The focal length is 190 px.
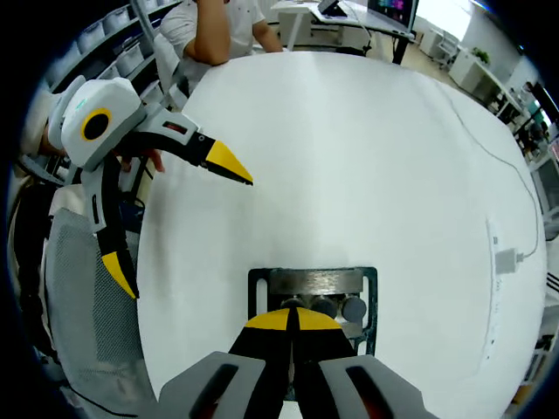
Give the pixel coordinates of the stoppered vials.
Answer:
(355, 309)

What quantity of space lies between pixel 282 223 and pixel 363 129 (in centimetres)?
18.5

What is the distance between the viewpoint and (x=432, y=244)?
0.185 meters

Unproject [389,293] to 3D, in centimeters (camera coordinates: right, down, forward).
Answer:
(11.1, 8.0, 17.4)

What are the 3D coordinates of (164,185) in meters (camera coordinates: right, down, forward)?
(-0.188, -0.055, 0.229)

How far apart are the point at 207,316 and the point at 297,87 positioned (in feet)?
1.241

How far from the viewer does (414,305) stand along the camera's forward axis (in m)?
0.167

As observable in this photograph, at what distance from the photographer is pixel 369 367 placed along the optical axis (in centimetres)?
4.6

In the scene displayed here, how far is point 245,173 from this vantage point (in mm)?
151

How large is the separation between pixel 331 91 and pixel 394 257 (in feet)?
0.947

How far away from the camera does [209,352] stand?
0.163 metres

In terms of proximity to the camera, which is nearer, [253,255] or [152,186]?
[253,255]

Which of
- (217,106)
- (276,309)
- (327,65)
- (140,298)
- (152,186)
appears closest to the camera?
(276,309)

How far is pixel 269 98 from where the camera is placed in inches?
10.40

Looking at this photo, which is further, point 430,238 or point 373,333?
point 430,238

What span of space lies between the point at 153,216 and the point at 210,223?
4.12 inches

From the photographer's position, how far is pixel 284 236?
199 millimetres

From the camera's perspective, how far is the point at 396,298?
0.172 m

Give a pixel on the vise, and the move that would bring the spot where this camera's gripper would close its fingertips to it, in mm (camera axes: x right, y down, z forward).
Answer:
(257, 292), offset (-37, 12, 56)
